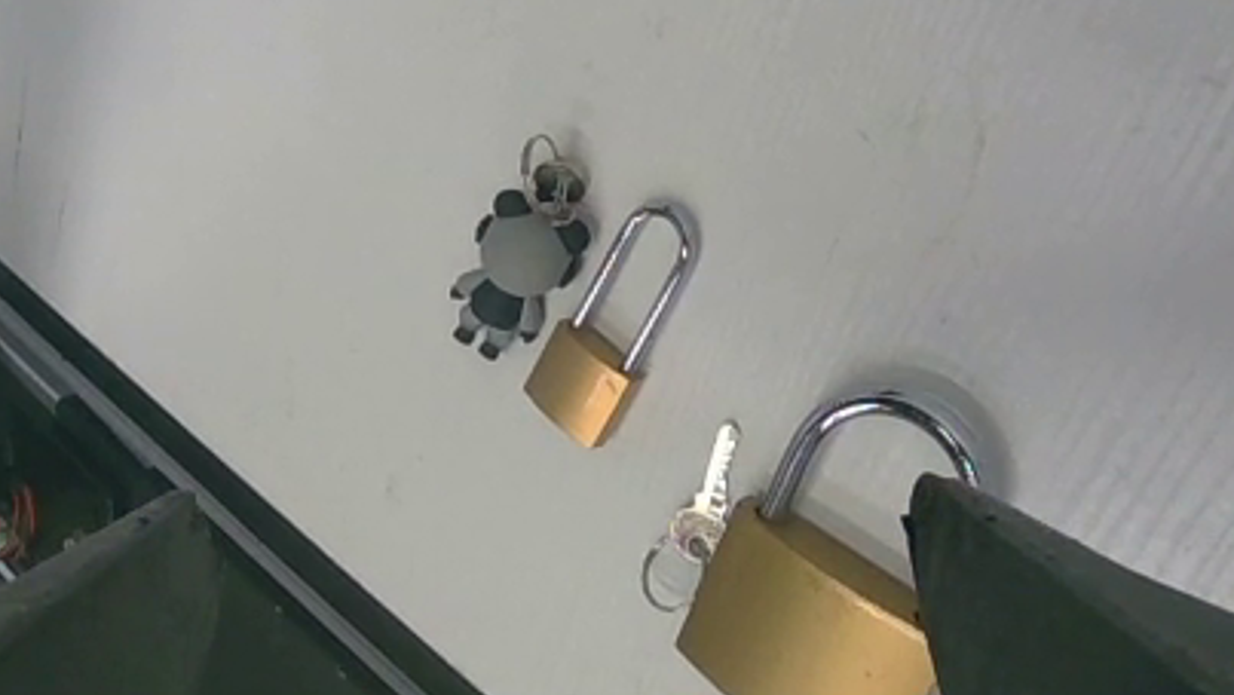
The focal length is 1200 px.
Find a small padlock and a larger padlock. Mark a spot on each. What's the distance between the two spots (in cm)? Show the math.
Small padlock: pixel (586, 381), depth: about 34.3 cm
Larger padlock: pixel (803, 632), depth: about 30.5 cm
Gap across the image: about 8.4 cm
Depth gap = 34.3 - 30.5 = 3.8 cm
Total distance = sqrt(gap across the image^2 + depth gap^2) = sqrt(8.4^2 + 3.8^2) = 9.2 cm
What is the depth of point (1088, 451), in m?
0.269
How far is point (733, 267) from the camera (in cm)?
31.8
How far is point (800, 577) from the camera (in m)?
0.304
